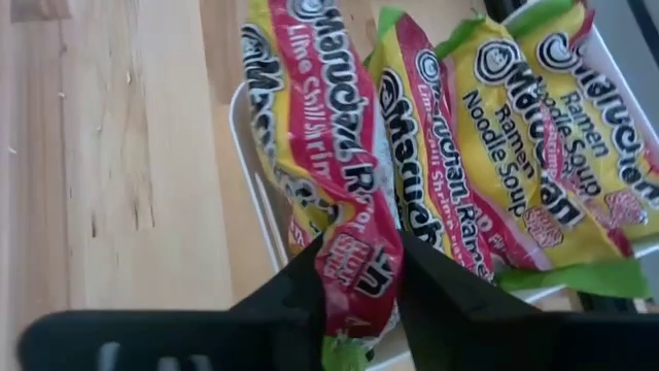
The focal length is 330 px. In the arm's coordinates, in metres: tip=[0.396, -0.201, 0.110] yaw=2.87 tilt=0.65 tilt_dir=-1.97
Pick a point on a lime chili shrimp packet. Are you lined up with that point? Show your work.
Lime chili shrimp packet: pixel (536, 211)
Spot straight below the gripper: (364, 244)
Gap right in the picture ≈ 0.081 m
Gap up in the picture ≈ 0.017 m
Picture right, in the arm's axes = (cos(yaw), sin(yaw)) = (cos(2.87), sin(2.87)) = (-0.963, 0.268)
Picture up, in the arm's axes = (-sin(yaw), cos(yaw)) = (-0.268, -0.963)
Move = gap right × picture right + gap up × picture up = 0.081 × (-0.963, 0.268) + 0.017 × (-0.268, -0.963) = (-0.083, 0.005) m
Target = tip + move = (0.396, -0.201) + (-0.083, 0.005) = (0.313, -0.196) m
Distance to move = √((-0.083)² + 0.005²) = 0.083 m
Lined up (within 0.02 m)? 0.083 ≥ 0.02, so no
